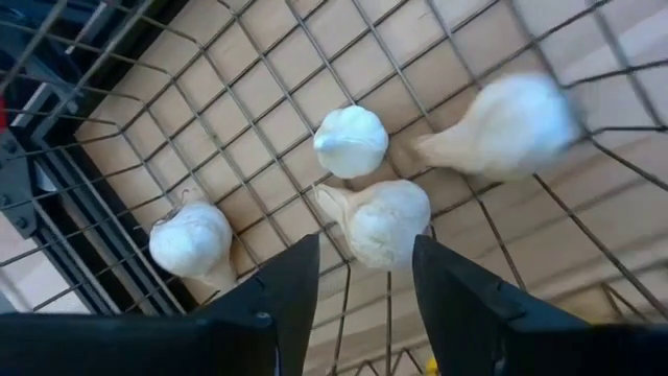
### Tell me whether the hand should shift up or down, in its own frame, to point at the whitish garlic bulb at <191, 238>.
down

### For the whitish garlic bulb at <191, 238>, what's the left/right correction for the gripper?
left by 9.2 cm

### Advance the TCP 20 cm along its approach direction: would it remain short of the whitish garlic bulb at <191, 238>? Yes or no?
no

